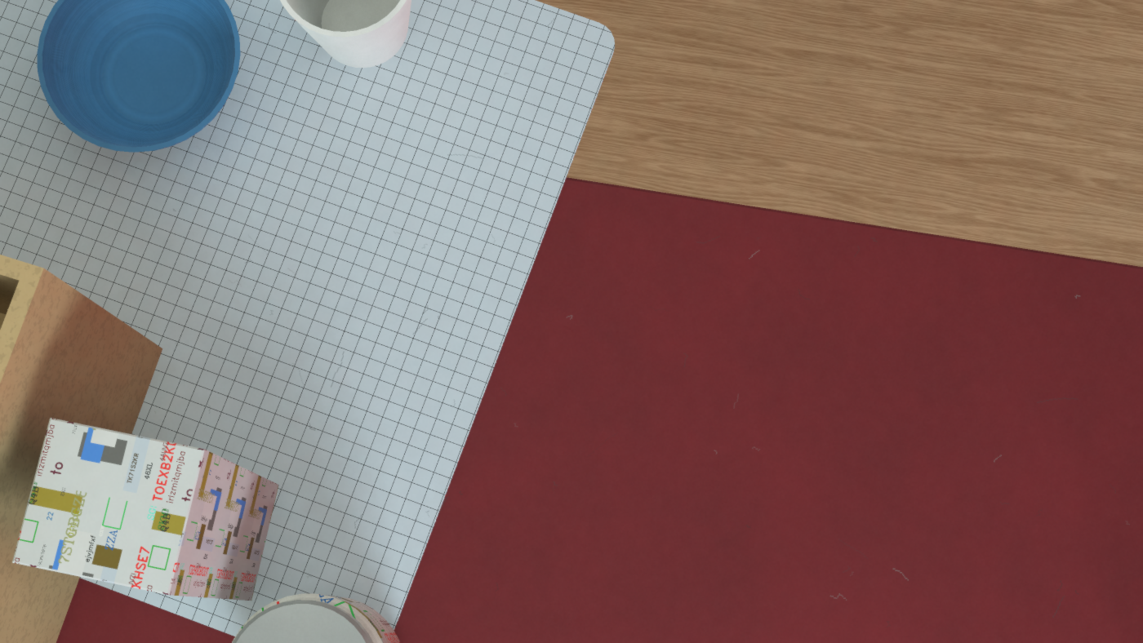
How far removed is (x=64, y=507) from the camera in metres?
0.741

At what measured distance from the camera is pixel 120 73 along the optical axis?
979 millimetres

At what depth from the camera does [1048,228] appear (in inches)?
76.29

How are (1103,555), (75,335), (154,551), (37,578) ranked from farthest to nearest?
(1103,555) > (37,578) > (75,335) > (154,551)

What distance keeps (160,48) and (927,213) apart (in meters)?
1.170

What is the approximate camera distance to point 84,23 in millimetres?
968

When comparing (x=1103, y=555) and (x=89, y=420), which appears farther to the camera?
(x=1103, y=555)

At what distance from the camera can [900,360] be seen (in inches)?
37.58

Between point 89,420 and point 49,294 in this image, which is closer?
point 49,294

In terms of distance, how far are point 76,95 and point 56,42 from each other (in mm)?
32

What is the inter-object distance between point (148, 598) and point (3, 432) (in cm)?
20.9

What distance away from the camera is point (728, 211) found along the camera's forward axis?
97.0cm

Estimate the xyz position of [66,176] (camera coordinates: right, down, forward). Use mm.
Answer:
(-300, -86, 971)

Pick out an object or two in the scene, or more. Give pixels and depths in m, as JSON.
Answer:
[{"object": "box", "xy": [144, 514], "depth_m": 0.740}]

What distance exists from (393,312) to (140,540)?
25.9 centimetres

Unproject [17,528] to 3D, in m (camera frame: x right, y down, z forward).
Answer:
(-0.272, 0.102, 0.805)

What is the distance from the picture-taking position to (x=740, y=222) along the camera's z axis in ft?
3.180

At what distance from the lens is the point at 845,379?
37.50 inches
